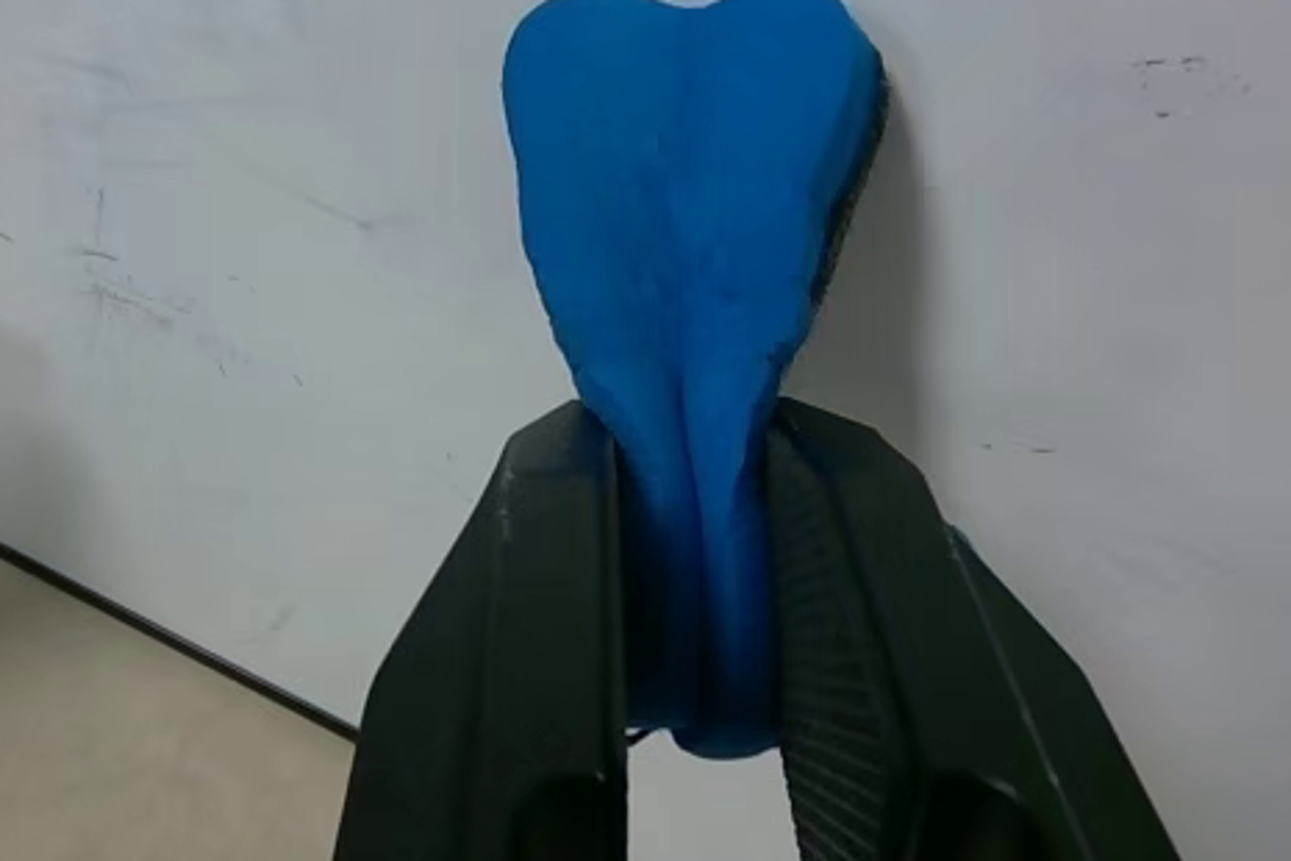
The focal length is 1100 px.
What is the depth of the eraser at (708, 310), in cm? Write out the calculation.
Actual span ≈ 6.7 cm
Edges: (690, 6), (735, 758)
Apparent span = sqrt((735 - 690)^2 + (758 - 6)^2) = 753 px
Depth = focal length * actual span / apparent span = 1100 * 6.7 / 753 = 9.8 cm
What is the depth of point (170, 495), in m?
0.19
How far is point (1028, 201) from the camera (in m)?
0.10
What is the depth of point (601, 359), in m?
0.09
